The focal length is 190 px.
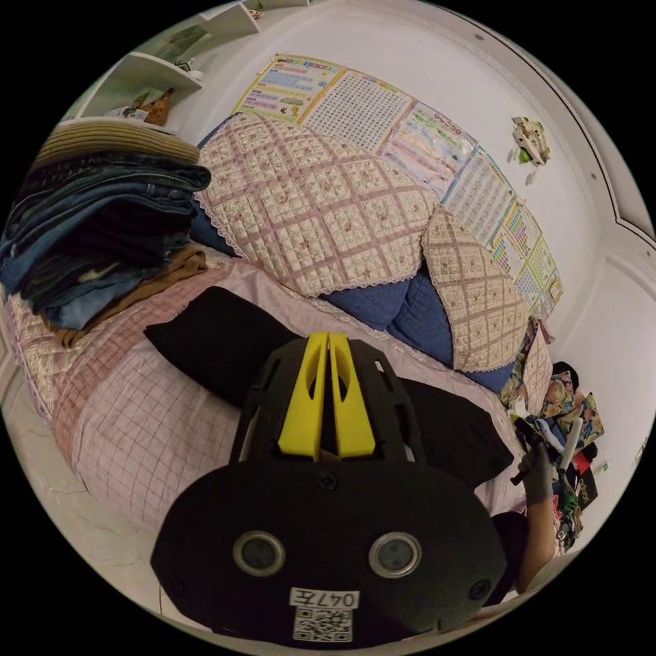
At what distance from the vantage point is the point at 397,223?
937 millimetres

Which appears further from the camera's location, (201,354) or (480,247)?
(480,247)

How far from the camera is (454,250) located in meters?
1.049

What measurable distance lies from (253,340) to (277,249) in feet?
1.814

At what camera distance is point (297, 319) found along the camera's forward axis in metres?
0.751

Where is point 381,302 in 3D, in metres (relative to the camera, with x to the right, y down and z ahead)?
(0.284, -0.172, 1.045)

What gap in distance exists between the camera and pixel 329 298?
1015mm

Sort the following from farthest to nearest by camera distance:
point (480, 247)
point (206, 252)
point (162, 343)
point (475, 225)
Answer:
point (475, 225)
point (480, 247)
point (206, 252)
point (162, 343)

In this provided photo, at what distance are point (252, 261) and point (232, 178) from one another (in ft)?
1.580

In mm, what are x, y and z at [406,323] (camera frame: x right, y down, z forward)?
(481, -61, 1169)

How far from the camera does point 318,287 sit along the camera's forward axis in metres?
0.932

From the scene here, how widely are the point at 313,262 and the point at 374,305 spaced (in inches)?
15.93

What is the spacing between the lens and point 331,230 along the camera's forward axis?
0.863 metres

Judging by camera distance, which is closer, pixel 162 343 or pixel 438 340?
pixel 162 343

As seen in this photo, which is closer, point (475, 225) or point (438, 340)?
point (438, 340)

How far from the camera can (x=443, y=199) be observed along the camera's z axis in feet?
4.404

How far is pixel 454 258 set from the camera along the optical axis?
3.460 feet

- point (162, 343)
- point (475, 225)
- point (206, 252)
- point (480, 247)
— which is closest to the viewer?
point (162, 343)

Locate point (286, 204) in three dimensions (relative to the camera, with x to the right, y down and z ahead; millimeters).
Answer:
(-215, -624, 799)

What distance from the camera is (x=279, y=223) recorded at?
2.654 ft

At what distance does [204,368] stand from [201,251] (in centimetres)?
60.0

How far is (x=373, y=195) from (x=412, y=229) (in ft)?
0.994

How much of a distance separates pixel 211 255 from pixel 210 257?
1.12 inches
